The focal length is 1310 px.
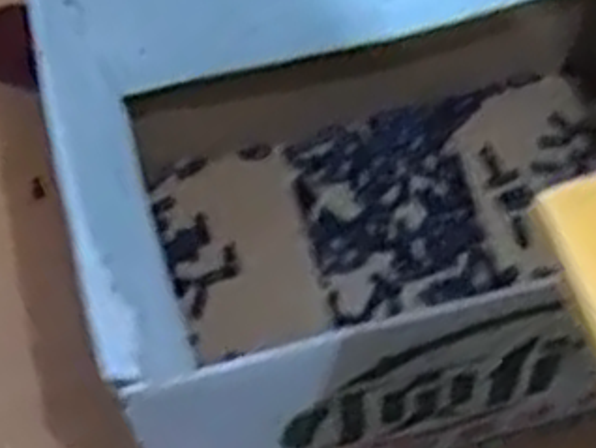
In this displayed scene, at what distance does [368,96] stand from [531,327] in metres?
0.351

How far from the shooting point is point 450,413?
733 millimetres

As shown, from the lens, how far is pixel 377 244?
36.70 inches

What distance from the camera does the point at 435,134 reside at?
0.970 m

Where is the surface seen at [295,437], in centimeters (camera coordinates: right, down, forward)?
(-0.1, 11.4, 70.4)

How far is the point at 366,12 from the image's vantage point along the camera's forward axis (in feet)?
2.700

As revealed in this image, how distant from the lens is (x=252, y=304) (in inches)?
35.80

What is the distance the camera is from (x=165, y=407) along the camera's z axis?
0.616 meters

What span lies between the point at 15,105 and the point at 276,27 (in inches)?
10.60

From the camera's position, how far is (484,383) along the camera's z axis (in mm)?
704

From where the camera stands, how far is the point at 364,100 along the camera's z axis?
0.969m

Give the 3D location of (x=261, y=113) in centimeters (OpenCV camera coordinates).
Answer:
(-2.6, -8.0, 95.1)

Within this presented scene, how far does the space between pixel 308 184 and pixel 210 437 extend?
323mm

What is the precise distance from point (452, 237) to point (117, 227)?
0.850ft

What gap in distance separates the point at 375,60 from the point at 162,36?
212 mm

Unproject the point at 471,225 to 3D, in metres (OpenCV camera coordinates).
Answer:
(0.124, 0.001, 0.935)

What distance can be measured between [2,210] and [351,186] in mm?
253

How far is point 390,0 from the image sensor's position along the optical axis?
823mm
